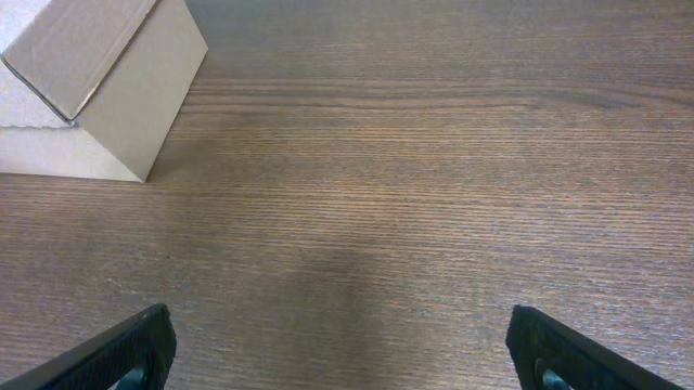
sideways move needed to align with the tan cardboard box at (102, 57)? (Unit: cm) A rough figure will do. Left 13 centimetres.
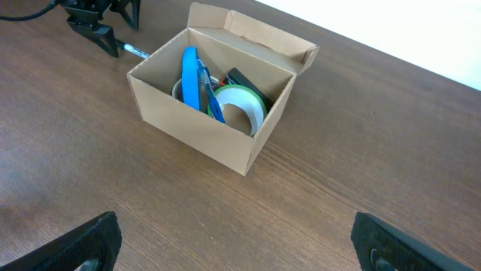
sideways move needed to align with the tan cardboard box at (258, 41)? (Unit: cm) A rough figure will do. Right 4 centimetres.
